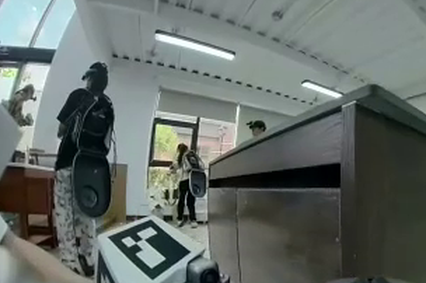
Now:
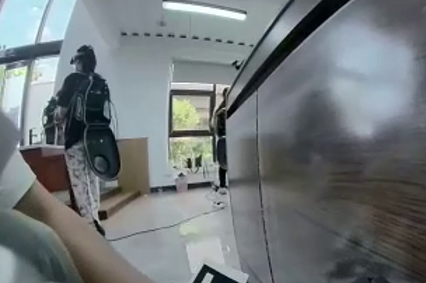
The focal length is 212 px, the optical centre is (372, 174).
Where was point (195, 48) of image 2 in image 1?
[182, 79]
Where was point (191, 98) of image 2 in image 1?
[174, 129]
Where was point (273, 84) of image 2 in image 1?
[246, 198]
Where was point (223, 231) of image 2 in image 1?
hidden
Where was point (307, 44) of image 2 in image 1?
[268, 189]
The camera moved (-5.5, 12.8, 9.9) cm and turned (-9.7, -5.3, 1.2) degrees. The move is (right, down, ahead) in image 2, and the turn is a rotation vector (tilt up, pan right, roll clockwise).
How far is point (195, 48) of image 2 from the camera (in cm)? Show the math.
Same point in image 1: (182, 79)
Lens distortion: too large to triangulate
Estimated depth ~ 315.7 cm
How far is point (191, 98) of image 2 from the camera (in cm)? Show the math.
Same point in image 1: (174, 129)
Lens distortion: too large to triangulate
Estimated depth ~ 343.5 cm
